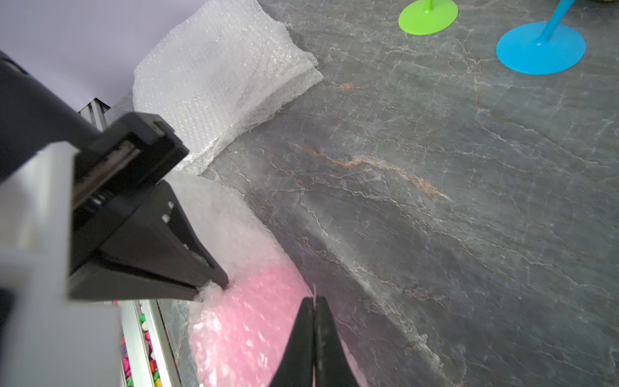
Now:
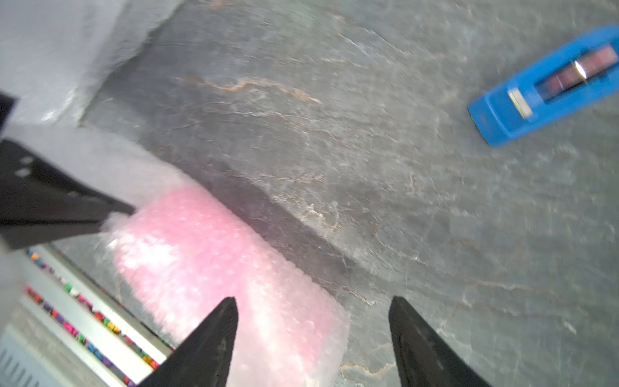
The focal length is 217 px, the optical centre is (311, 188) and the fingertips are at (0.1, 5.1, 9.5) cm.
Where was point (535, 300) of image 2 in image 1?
out of view
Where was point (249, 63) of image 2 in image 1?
[368, 142]
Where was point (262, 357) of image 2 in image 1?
out of view
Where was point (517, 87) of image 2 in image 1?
out of view
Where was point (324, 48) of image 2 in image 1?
[460, 139]
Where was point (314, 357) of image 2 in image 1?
out of view
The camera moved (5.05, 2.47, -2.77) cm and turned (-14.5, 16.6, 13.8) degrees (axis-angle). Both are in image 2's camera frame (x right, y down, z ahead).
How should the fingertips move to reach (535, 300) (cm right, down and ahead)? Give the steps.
Match in image 1: out of view, so can't triangulate
Depth: about 21.3 cm
Right of the camera: about 22.1 cm
Down from the camera: about 10.3 cm
From the fingertips = (right, down, depth) - fingertips = (22.1, 10.3, 21.3) - (0.1, 5.1, 9.5) = (22.0, 5.2, 11.8) cm
Would the fingertips close on that exact spot? no
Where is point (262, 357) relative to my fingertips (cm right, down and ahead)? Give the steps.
Match in image 1: out of view, so can't triangulate
Depth: about 15.0 cm
Right of the camera: about -3.3 cm
Down from the camera: about 10.9 cm
From the fingertips = (right, down, depth) - fingertips = (-3.3, 10.9, 15.0) - (0.1, 5.1, 9.5) = (-3.4, 5.8, 5.5) cm
Would the fingertips close on that exact spot? no
